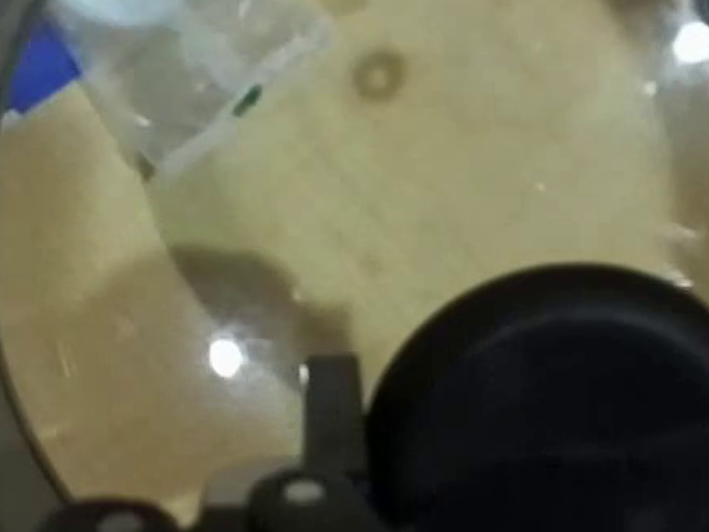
Of the spot at (505, 515) and the spot at (609, 149), which one is farther from the camera?
Answer: the spot at (609, 149)
What's the range from the camera to the spot at (489, 257), in m?
Answer: around 0.295 meters
Is the spot at (571, 337) at a shallower depth than the spot at (313, 487)? (yes/no)
Answer: no
depth of the spot at (426, 461)
Answer in m.
Answer: around 0.148 meters
